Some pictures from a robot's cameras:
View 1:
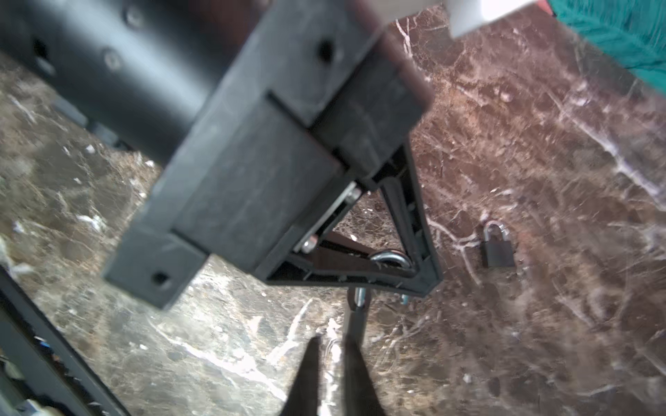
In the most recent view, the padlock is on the right.
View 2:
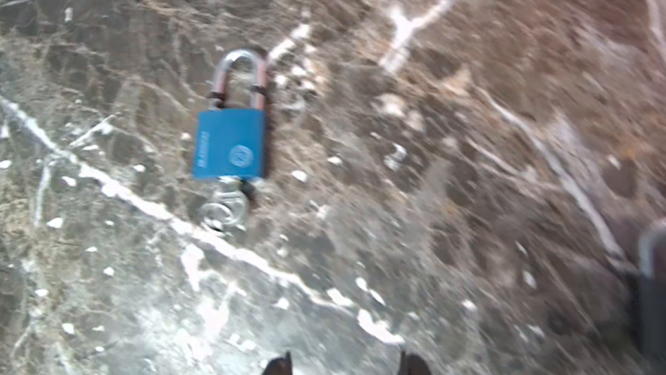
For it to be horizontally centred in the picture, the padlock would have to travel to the right.
